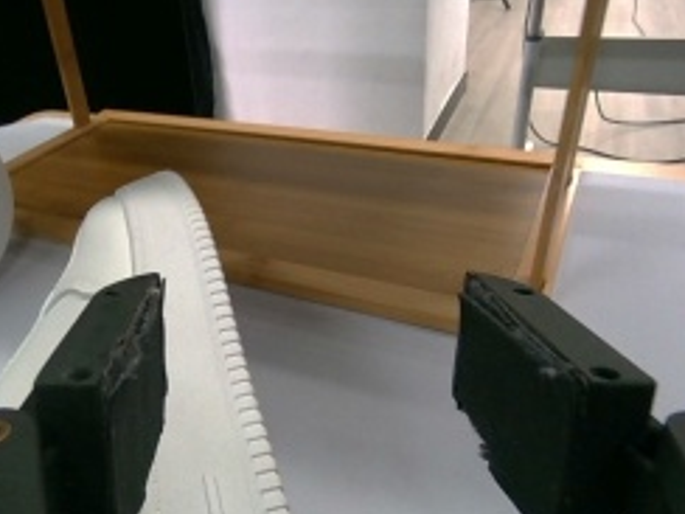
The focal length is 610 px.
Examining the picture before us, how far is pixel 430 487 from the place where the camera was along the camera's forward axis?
24.8 centimetres

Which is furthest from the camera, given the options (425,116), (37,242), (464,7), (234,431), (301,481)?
(464,7)

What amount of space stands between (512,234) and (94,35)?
57.33 inches

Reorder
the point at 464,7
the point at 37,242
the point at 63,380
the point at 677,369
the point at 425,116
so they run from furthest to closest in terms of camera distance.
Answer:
the point at 464,7 → the point at 425,116 → the point at 37,242 → the point at 677,369 → the point at 63,380

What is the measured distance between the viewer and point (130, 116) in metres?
0.603

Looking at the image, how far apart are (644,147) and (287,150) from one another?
1784mm

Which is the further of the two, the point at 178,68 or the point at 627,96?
the point at 627,96

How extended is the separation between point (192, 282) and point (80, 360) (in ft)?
0.418

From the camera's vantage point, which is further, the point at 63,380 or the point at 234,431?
the point at 234,431

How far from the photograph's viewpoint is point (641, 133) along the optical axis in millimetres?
2099

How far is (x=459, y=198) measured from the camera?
441 millimetres

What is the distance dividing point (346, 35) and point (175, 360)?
5.907 ft

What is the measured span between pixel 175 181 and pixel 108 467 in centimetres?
19.7

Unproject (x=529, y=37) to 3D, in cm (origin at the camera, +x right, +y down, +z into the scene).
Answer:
(48.6, -57.9, 172.3)

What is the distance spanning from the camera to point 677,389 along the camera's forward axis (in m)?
0.296

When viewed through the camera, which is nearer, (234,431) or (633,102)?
(234,431)

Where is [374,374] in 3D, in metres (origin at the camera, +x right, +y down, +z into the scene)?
(0.015, 0.058, 0.302)

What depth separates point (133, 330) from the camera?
3.34 inches

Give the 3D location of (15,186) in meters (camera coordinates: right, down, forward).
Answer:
(-0.272, -0.059, 0.477)

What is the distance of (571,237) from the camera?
403 millimetres

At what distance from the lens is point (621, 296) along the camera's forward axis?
35.3cm

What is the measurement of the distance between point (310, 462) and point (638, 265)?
0.769ft

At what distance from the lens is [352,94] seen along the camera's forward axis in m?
1.931
